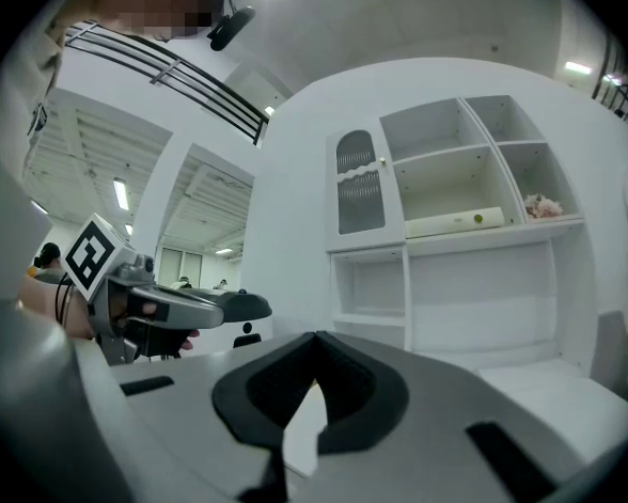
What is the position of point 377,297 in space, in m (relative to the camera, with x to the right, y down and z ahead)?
(0.296, 0.213, 0.708)

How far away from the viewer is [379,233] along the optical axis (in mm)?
518

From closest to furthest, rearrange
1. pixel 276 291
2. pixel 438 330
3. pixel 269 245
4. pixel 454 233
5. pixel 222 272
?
1. pixel 454 233
2. pixel 438 330
3. pixel 276 291
4. pixel 269 245
5. pixel 222 272

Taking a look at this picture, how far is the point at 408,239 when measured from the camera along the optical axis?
46.9 cm

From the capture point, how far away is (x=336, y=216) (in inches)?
25.00

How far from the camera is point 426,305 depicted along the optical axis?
0.586m

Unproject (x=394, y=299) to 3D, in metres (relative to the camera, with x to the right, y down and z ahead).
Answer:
(0.359, 0.213, 0.659)

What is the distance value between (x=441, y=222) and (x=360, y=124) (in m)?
0.604

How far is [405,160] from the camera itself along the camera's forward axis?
51.5 centimetres

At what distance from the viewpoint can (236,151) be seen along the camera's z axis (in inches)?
58.86

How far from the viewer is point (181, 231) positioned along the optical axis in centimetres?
356.3

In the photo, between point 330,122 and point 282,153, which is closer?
point 330,122

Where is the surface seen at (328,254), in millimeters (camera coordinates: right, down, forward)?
(57, 13, 636)

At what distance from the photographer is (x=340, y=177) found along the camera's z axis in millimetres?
664

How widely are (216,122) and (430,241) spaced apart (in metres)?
2.087

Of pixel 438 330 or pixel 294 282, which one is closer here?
pixel 438 330

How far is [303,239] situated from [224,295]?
0.583 metres

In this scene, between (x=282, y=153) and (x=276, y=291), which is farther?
(x=282, y=153)

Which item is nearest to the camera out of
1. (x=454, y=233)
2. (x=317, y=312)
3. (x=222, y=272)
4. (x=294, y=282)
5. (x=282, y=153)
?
(x=454, y=233)

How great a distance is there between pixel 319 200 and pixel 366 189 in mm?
493

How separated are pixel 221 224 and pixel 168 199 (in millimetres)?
2577

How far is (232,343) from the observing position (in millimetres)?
616

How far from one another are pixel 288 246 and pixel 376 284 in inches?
25.87
